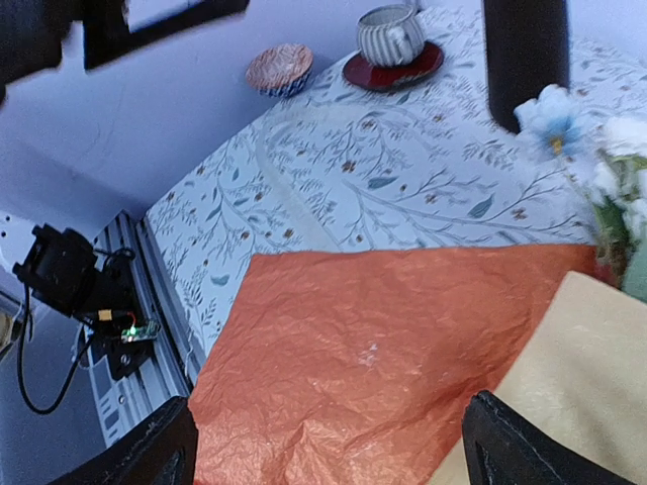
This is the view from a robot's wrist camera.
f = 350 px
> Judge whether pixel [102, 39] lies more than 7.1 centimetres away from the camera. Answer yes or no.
yes
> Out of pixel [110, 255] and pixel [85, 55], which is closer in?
pixel [85, 55]
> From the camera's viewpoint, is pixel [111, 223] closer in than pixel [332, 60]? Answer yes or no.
yes
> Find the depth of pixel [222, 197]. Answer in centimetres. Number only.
44.4
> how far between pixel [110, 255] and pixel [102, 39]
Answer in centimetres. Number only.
43.9
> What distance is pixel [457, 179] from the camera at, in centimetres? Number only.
32.3
